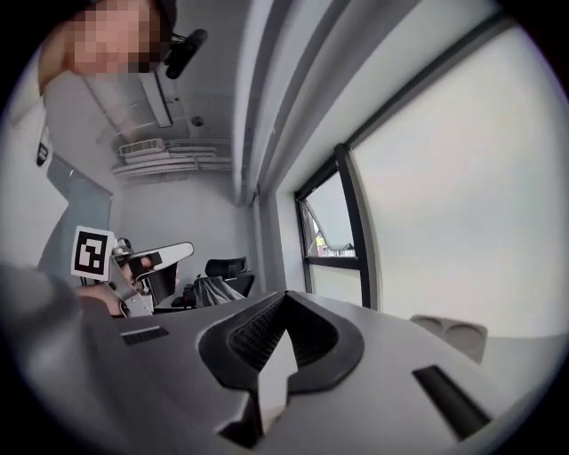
Q: Ranking the surface at x=328, y=149 and the surface at x=194, y=232 by distance from the camera, which comes out farther?
A: the surface at x=194, y=232
Q: The surface at x=220, y=207 closer than 11 feet to the lens? (yes/no)
A: yes
Q: ok so the surface at x=351, y=197 and the surface at x=243, y=183, which one is further away from the camera in this shot
A: the surface at x=243, y=183
Q: Estimate depth: the surface at x=300, y=218. A rough figure will do. Spell it out.
A: six feet
Q: Find the distance between the surface at x=351, y=197 and the surface at x=300, y=218. A rough figure will do. Spell it out.
A: three feet
